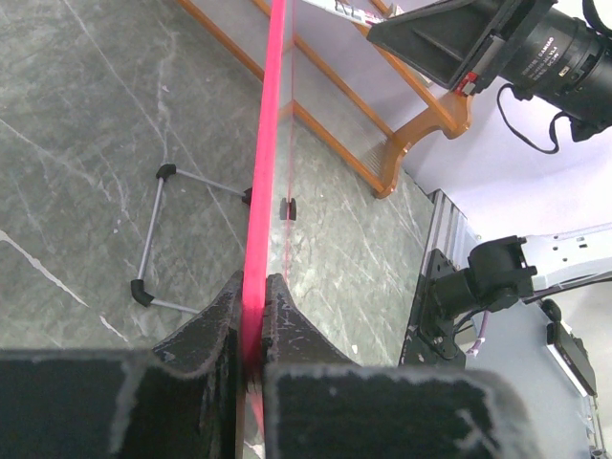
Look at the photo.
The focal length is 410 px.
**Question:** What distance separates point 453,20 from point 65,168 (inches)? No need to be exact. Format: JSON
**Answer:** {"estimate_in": 14}

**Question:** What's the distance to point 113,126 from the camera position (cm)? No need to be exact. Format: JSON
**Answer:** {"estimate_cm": 40}

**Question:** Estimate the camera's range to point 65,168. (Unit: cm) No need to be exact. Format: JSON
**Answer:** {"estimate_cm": 35}

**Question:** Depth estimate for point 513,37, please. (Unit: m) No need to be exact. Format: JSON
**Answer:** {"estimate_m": 0.31}

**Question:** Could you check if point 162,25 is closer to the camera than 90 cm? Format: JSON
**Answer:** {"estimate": true}

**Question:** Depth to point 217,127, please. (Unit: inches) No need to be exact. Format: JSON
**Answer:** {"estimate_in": 20}

